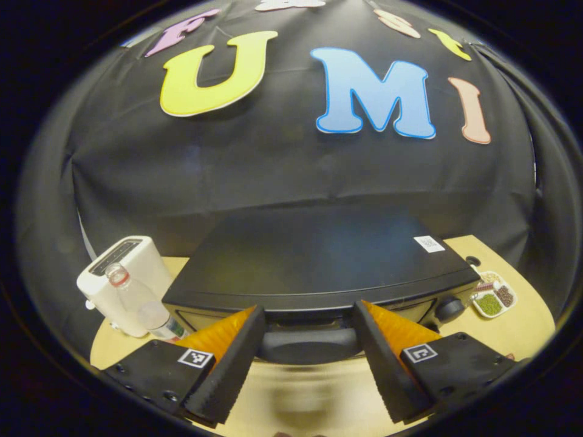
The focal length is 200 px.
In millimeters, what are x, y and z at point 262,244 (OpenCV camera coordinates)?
(-37, 37, 242)

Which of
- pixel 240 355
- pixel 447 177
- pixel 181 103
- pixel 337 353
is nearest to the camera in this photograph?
pixel 240 355

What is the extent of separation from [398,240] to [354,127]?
331mm

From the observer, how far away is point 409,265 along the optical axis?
0.559 ft

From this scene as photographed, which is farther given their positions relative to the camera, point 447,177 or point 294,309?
point 447,177

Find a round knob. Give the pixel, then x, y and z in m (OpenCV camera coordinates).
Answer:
(449,309), at (0.167, 0.110, 0.132)

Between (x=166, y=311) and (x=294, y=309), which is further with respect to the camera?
(x=166, y=311)

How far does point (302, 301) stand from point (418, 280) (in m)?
0.113

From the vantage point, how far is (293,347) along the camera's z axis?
0.115m

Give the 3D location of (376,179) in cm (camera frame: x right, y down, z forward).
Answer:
(21.2, -11.1, 44.4)

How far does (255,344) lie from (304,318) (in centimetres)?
5.1

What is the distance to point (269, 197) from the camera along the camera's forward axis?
0.458 meters

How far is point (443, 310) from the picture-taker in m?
0.138

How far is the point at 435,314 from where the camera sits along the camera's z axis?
5.83 inches

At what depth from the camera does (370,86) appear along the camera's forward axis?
350 millimetres

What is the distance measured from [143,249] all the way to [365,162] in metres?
0.562

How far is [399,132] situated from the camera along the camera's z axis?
0.396 m

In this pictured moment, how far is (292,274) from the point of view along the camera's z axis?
18.3 cm

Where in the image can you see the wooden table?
(521, 328)
